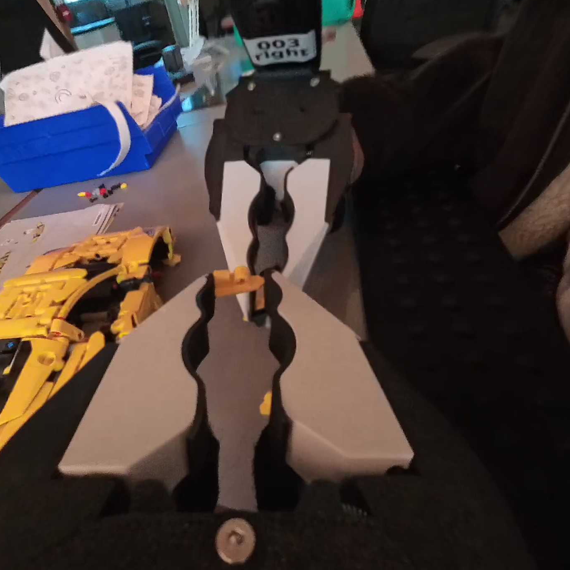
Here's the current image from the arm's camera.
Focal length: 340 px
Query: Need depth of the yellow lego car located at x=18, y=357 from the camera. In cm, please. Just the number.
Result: 17.3
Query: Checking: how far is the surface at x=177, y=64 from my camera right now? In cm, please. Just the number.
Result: 115.4
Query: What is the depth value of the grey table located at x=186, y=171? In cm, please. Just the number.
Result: 49.5
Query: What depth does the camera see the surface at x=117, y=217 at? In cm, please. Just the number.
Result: 42.1
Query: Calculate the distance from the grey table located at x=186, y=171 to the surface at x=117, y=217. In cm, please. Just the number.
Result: 13.0
